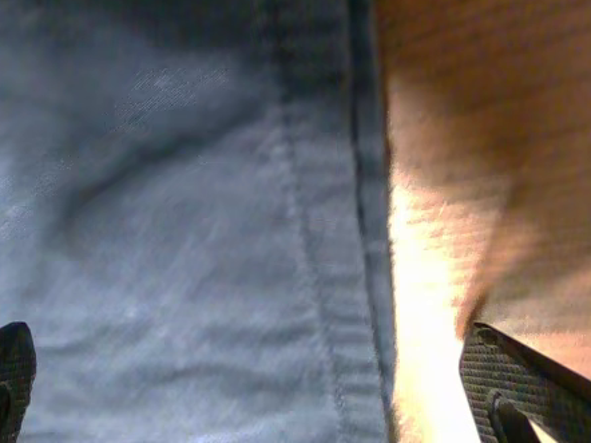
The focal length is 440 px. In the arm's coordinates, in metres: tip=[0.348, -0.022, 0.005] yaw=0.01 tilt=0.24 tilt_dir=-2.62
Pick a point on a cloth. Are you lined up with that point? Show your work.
Cloth: pixel (106, 155)
Where the gripper would land: (259, 308)
Error right in the image ~ -0.034 m
Error up in the image ~ 0.038 m
Image right, in the arm's axes = (cos(yaw), sin(yaw)) = (cos(0.01), sin(0.01)) = (1.000, 0.010)
Image up, in the arm's axes = (-sin(yaw), cos(yaw)) = (-0.010, 1.000)
Move = error right * image right + error up * image up = -0.034 * (1.000, 0.010) + 0.038 * (-0.010, 1.000) = (-0.034, 0.038) m
Goal = tip + move = (0.348, -0.022) + (-0.034, 0.038) = (0.314, 0.016) m
Length of the move = sqrt((-0.034)**2 + 0.038**2) = 0.051 m
Lined up (within 0.02 m)? 0.051 >= 0.02, so no
